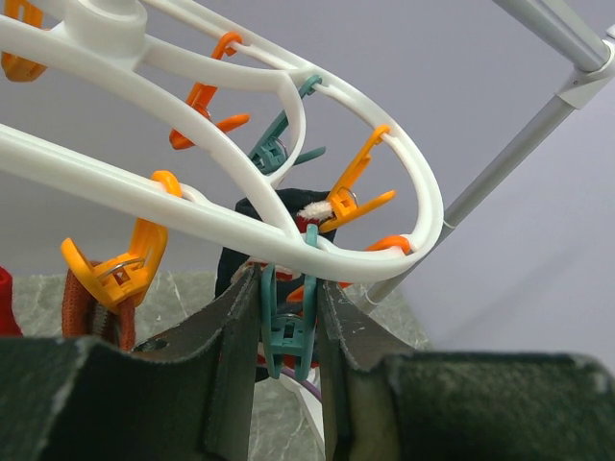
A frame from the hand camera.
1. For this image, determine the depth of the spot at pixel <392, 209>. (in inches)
32.9 inches from the camera.
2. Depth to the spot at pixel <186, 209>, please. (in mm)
Around 108 millimetres.
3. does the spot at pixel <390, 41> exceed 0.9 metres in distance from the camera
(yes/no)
no
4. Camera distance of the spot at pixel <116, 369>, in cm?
That's 4.1 centimetres.
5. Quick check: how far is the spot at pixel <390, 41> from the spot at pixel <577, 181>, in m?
I'd say 0.459 metres.
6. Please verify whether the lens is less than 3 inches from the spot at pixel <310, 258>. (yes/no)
no
